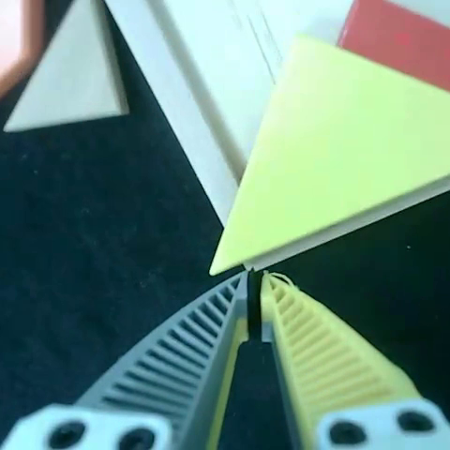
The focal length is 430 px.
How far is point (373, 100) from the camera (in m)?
0.11
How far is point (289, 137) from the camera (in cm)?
11.3
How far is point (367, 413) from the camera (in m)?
0.07
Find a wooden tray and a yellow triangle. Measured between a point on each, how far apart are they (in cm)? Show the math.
Wooden tray: pixel (187, 123), depth ≈ 12.0 cm
Yellow triangle: pixel (360, 159), depth ≈ 11.4 cm
Difference across the image ≈ 4.9 cm
Depth difference = 12.0 − 11.4 = 0.6 cm
Straight-line distance = √(difference across the image² + depth difference²) = √(4.9² + 0.6²) = 4.9 cm
